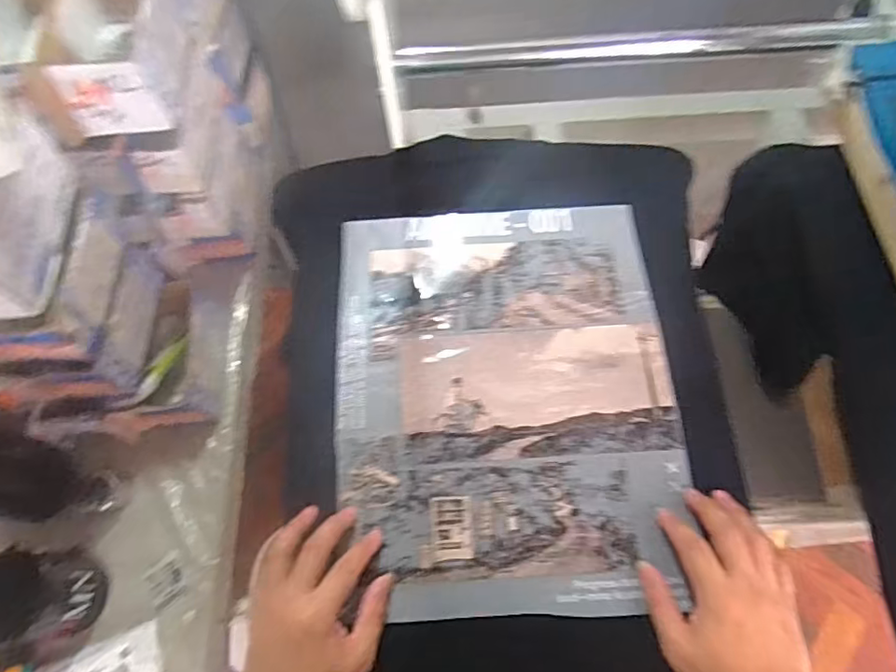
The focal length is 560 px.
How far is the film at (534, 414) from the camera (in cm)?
53.9
